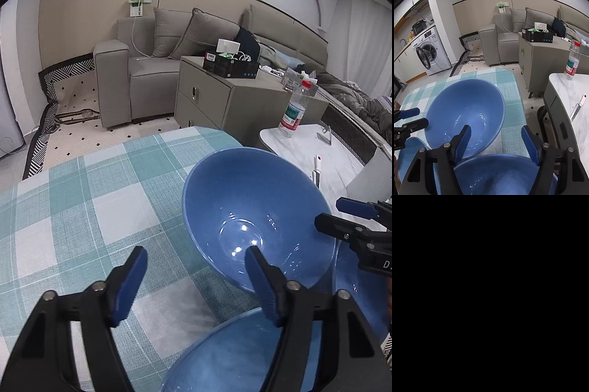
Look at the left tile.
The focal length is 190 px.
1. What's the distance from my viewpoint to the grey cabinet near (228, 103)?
54 centimetres.
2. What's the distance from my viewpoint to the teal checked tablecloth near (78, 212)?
22 centimetres.
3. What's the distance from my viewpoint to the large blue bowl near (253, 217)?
23 centimetres.
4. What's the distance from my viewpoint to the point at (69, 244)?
19 centimetres.
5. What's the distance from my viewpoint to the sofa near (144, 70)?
89 centimetres.
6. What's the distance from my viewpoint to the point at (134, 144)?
31 centimetres.
